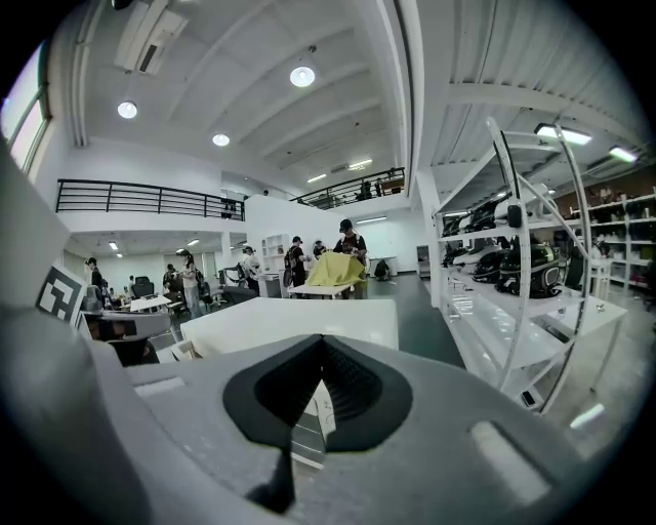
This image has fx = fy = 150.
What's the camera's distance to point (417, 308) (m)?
The distance between the lens and point (417, 308) is 2.46 m.
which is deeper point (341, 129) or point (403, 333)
Between point (403, 333) and point (341, 129), the one that lies farther from the camera is point (341, 129).
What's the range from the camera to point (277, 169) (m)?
The distance between the lens and point (277, 169) is 6.35 m.
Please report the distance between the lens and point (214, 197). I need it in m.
The camera is separated from point (214, 197) by 4.43 m.
